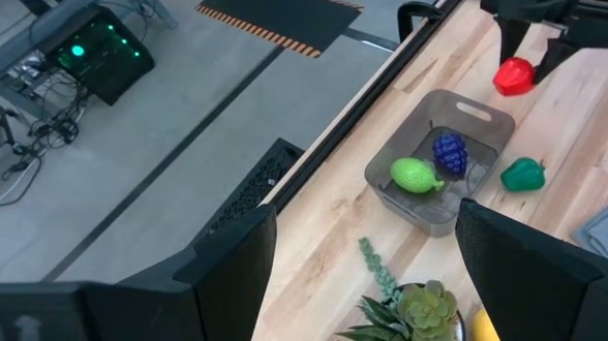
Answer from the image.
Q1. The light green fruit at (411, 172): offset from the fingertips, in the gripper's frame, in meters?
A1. 0.103 meters right, 0.133 meters down, 0.363 meters forward.

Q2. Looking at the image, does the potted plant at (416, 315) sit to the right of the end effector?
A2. Yes.

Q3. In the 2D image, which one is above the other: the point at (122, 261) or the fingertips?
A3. The fingertips.

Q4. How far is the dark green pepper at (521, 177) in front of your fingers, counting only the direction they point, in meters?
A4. 0.326 meters.

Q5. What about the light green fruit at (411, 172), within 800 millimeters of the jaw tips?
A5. Yes.

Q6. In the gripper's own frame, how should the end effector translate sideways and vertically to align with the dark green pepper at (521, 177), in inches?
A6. 9.7 inches right, 4.9 inches down.

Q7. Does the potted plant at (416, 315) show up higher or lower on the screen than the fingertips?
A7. Lower.

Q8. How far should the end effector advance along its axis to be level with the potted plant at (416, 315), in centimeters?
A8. 19.2 centimeters.

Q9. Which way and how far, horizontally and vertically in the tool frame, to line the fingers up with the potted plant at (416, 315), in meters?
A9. 0.081 meters right, 0.235 meters down.

